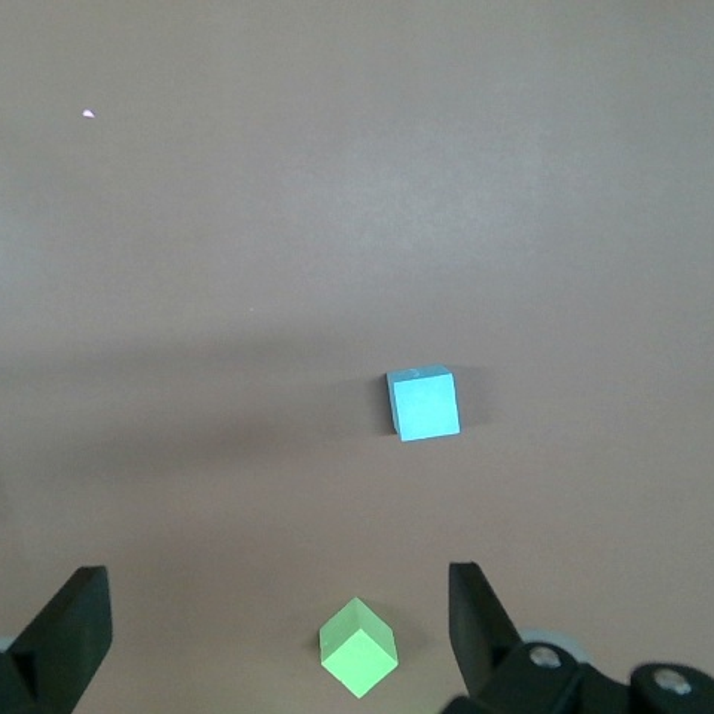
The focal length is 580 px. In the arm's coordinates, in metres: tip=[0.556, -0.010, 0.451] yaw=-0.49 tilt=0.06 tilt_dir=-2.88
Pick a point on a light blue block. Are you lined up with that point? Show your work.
Light blue block: pixel (423, 393)
Going straight down, the gripper lands at: (322, 349)
Offset right in the picture: about 0.099 m
Offset up in the picture: about -0.037 m
Picture right, in the arm's axes = (cos(yaw), sin(yaw)) = (cos(-0.49), sin(-0.49)) = (0.882, -0.471)
Picture up, in the arm's axes = (-sin(yaw), cos(yaw)) = (0.471, 0.882)
Move = offset right * picture right + offset up * picture up = 0.099 * (0.882, -0.471) + (-0.037) * (0.471, 0.882) = (0.070, -0.079) m
Target = tip + move = (0.556, -0.010) + (0.070, -0.079) = (0.626, -0.089) m
Length of the move = sqrt(0.070^2 + (-0.079)^2) = 0.106 m
Lined up (within 0.02 m)? 0.106 >= 0.02, so no
